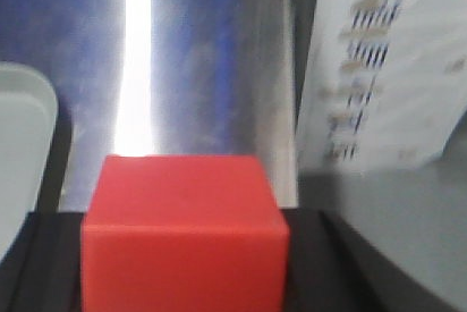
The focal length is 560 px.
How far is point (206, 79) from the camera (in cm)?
31.2
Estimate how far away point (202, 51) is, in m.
0.32
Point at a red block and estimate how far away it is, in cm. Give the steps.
Pixel: (185, 251)
Edges: (82, 272), (285, 272)
Size in pixels = 285 − 82 = 203 px
True size ≈ 3.0 cm
Distance from the camera = focal length × true size ÷ size in pixels = 560 × 3.0 ÷ 203 = 8.3 cm
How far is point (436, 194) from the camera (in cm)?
108.8
